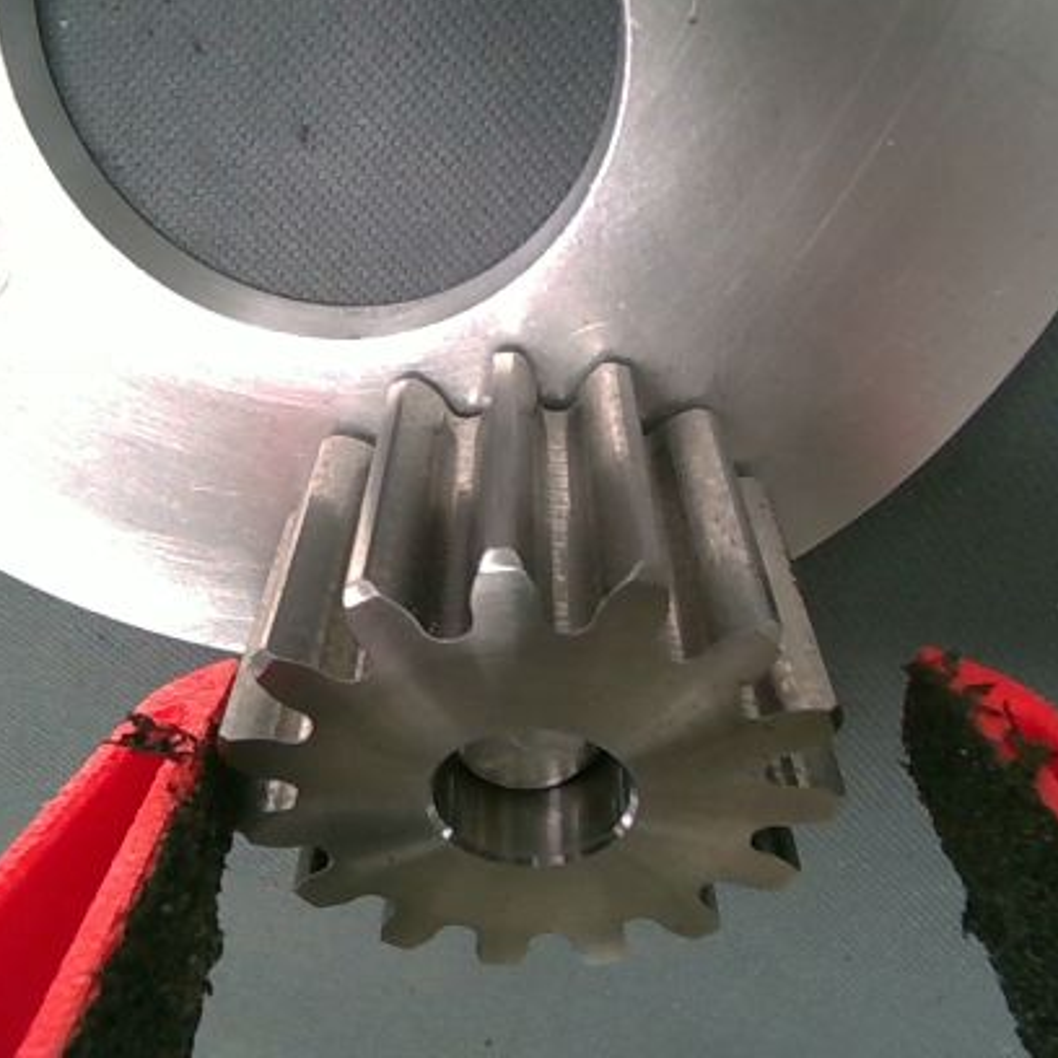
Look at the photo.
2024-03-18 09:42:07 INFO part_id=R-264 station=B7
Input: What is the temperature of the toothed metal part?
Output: Can't tell from the photo
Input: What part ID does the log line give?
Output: R-264
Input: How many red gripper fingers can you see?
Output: Two
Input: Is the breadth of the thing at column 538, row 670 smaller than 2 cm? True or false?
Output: False.
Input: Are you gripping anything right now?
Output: No, your fingers are open around the metal gear, with the left one very close to it or touching it.
